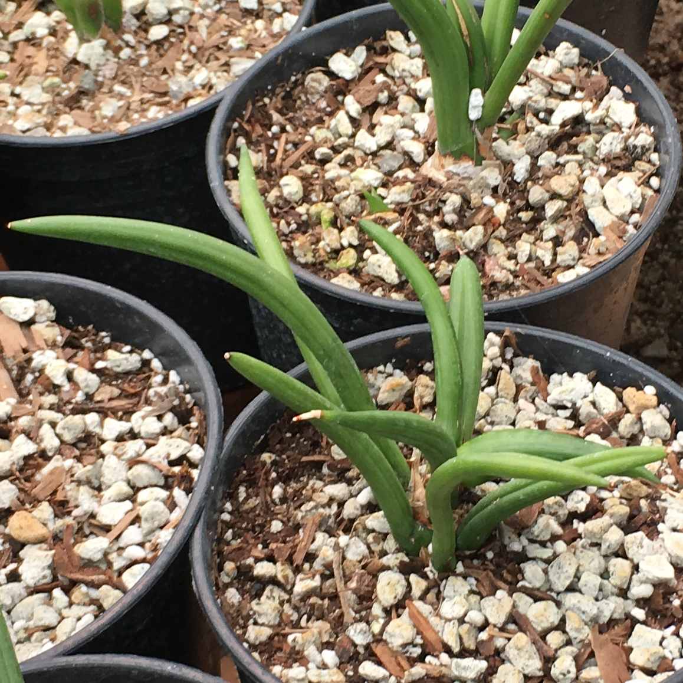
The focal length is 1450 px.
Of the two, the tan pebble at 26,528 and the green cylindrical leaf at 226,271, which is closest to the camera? the green cylindrical leaf
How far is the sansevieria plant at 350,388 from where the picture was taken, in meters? ~0.48 m
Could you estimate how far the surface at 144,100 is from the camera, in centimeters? ~70 cm
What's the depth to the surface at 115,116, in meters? ~0.69 m
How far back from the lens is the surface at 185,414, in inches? ~23 in
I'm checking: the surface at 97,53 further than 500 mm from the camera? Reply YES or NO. YES
